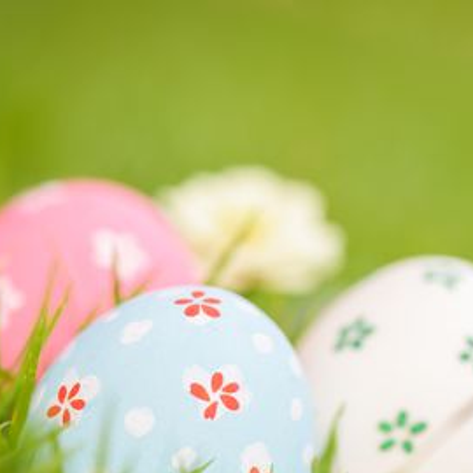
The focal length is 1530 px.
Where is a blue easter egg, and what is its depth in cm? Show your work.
Location: (181, 405)
Endpoints: (34, 402), (310, 405)
Size in the image = sqrt((310 - 34)^2 + (405 - 402)^2) = 276 px
True size: about 4.0 cm
Depth = focal length * true size / size in the image = 1530 * 4.0 / 276 = 22.2 cm
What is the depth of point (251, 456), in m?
0.223
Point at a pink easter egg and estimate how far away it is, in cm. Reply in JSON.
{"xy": [55, 267], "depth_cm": 25.1}
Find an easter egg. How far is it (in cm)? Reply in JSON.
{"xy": [445, 398], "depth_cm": 24.8}
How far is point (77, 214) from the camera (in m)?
0.267
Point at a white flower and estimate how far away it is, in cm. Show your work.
Location: (256, 230)
Endpoints: (162, 197), (340, 260)
Size in the image = sqrt((340 - 162)^2 + (260 - 197)^2) = 189 px
True size: about 3.8 cm
Depth = focal length * true size / size in the image = 1530 * 3.8 / 189 = 30.8 cm
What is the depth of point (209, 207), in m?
0.314
